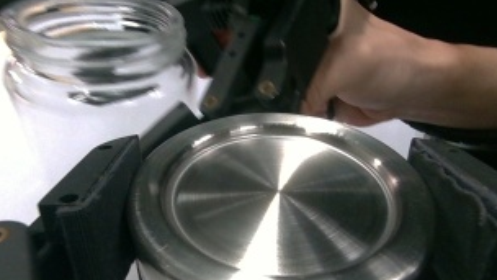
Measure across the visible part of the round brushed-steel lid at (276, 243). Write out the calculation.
Real span: about 6.2 cm
Opposite edges: (138, 243), (429, 243)
Apparent span = 429 - 138 = 291 px
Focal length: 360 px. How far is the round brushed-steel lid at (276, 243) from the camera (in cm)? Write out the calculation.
Distance from the camera = focal length * real span / apparent span = 360 * 6.2 / 291 = 7.7 cm
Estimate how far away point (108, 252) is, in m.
0.078
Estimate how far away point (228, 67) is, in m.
0.136
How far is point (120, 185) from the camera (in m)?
0.084
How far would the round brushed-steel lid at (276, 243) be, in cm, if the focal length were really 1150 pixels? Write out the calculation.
Distance from the camera = focal length * real span / apparent span = 1150 * 6.2 / 291 = 24.5 cm
